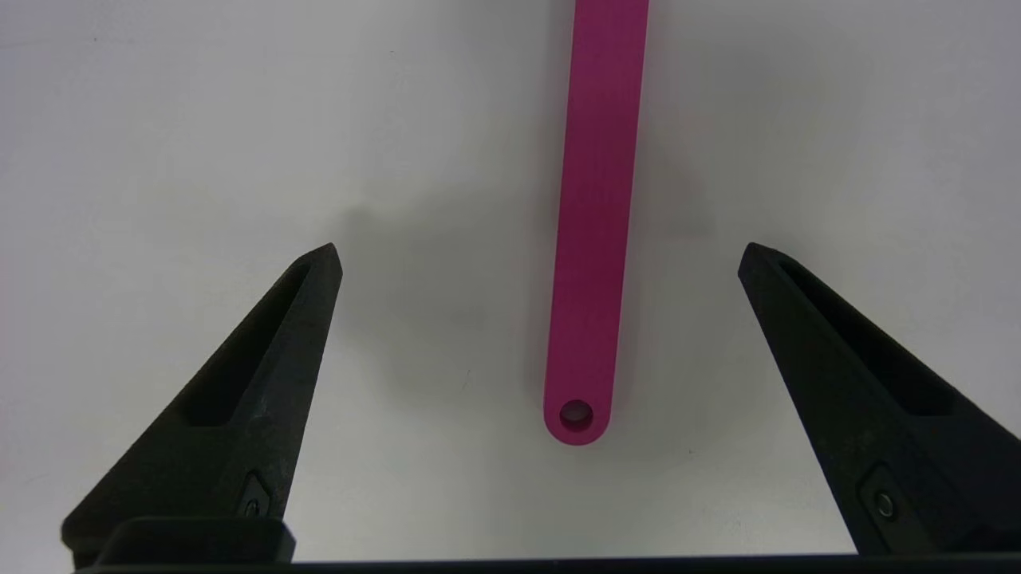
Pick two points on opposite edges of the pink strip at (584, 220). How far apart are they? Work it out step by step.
True size ≈ 1.8 cm
Endpoints: (558, 218), (629, 224)
Size in pixels = √((629 - 558)² + (224 - 218)²) = 71 px
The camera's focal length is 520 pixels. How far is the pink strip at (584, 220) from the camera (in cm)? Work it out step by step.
Depth = focal length · true size / size in pixels = 520 · 1.8 / 71 = 13.2 cm
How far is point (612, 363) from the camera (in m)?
0.136
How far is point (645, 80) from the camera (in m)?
0.140
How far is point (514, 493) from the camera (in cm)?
15.4
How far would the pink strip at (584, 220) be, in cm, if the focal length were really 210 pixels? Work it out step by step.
Depth = focal length · true size / size in pixels = 210 · 1.8 / 71 = 5.3 cm
